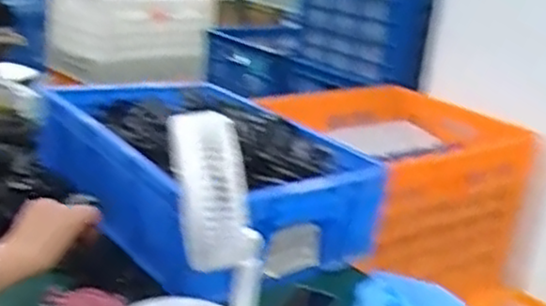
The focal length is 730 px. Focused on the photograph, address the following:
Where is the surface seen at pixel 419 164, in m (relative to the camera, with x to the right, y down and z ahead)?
(0.287, 0.023, 1.437)

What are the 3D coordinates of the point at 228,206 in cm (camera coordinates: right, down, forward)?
(-4.3, 5.2, 70.8)

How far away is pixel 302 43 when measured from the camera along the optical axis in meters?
2.261

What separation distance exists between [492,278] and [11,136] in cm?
114.9

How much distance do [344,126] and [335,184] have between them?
0.885 meters

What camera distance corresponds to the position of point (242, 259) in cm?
78.3

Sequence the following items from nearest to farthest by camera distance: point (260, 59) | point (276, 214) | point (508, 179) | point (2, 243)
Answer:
point (2, 243), point (276, 214), point (508, 179), point (260, 59)

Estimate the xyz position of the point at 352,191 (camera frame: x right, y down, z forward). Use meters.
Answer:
(0.110, 0.054, 1.007)

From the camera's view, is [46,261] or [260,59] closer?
[46,261]

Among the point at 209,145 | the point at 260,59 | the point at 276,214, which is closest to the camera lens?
the point at 209,145

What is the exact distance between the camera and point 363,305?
93.1 centimetres

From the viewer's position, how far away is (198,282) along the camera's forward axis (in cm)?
99.6

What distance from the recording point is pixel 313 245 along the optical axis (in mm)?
1006

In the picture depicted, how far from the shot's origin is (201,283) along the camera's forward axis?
99.7 centimetres

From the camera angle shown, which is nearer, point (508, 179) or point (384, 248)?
point (384, 248)

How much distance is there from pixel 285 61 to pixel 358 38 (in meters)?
0.319

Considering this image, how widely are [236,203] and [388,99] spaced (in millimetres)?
1195

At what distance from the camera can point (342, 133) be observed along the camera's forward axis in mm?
1837

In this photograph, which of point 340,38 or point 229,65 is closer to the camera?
point 340,38

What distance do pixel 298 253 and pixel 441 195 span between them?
1.928 ft

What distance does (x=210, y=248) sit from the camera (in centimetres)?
70.9

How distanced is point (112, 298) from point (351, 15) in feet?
4.525

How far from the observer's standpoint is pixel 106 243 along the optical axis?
3.045ft
